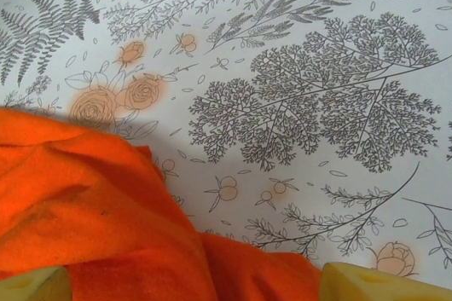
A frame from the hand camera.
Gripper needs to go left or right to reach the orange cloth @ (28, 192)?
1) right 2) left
2) left
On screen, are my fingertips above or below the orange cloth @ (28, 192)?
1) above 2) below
2) below
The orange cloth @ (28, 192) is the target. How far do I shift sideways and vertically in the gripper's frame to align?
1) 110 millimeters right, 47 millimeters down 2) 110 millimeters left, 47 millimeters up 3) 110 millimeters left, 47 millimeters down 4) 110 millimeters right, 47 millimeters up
3) 110 millimeters left, 47 millimeters down
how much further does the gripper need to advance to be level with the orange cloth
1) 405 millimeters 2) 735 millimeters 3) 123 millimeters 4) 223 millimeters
3) 123 millimeters
